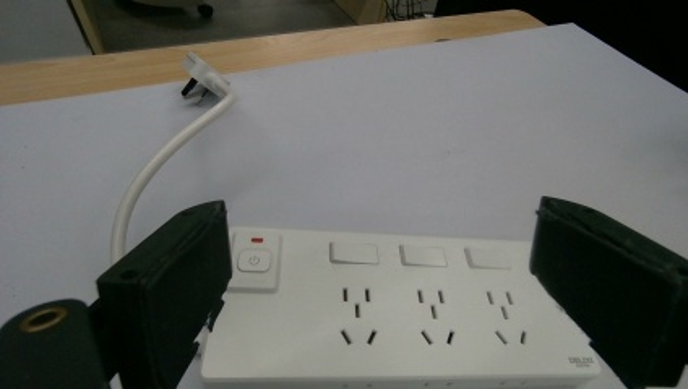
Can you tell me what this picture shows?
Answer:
A white power strip with its cord and plug lies on a pale tabletop, with the dark jaws of a gripper on either side of it.
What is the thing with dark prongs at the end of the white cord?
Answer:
An electrical plug
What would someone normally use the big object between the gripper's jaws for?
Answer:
Powering several electrical devices
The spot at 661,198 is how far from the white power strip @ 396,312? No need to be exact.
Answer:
0.31 m
